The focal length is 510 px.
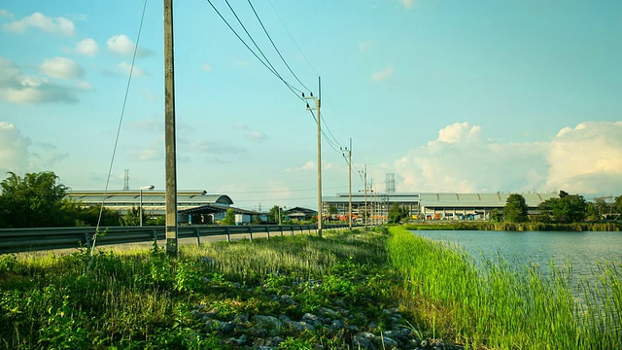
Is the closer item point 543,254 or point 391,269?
point 391,269

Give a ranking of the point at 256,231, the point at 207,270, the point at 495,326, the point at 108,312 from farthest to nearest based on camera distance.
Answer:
the point at 256,231 > the point at 207,270 > the point at 495,326 > the point at 108,312

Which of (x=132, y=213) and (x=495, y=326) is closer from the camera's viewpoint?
(x=495, y=326)

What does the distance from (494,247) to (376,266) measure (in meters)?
20.8

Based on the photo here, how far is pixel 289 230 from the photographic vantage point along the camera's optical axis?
1396 inches

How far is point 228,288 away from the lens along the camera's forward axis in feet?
33.0

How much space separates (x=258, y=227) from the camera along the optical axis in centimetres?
2778

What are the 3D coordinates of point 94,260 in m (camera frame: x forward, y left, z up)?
(10.23, 4.36, -1.71)

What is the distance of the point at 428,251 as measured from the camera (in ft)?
70.9

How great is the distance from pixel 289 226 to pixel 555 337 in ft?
90.5

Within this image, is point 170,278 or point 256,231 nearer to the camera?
point 170,278

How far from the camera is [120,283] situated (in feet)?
30.2

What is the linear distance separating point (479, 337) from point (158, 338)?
214 inches

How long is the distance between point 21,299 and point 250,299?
3.68m

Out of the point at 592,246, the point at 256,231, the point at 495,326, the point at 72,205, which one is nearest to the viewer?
the point at 495,326

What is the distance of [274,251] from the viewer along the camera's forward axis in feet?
56.6

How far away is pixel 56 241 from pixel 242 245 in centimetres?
797

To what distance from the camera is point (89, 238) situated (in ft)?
40.5

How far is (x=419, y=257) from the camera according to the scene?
19.3 metres

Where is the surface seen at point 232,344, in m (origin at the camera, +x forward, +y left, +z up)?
(7.04, 1.09, -2.35)

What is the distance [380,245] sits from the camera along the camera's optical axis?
32.2 m

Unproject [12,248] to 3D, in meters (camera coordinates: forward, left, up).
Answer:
(10.33, 6.08, -1.49)

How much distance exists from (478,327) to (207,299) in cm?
484
